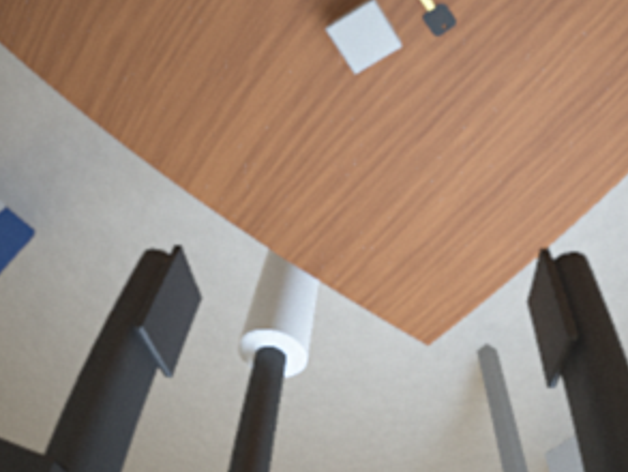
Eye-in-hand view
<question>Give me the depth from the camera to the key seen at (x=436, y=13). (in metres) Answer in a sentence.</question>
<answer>From where the picture was taken, the key seen at (x=436, y=13) is about 0.354 metres away.</answer>
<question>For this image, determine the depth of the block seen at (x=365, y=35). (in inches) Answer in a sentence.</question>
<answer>Looking through the camera, the block seen at (x=365, y=35) is about 13.2 inches away.</answer>
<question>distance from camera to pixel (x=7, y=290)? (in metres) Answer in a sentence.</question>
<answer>Pixel (x=7, y=290) has a depth from the camera of 1.860 metres.</answer>
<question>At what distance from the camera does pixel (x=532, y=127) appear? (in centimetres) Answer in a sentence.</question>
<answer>Pixel (x=532, y=127) lies at roughly 40.0 centimetres from the camera.</answer>
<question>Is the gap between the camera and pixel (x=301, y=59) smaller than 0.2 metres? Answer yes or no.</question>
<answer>No</answer>
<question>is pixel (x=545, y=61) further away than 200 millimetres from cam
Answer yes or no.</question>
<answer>Yes</answer>
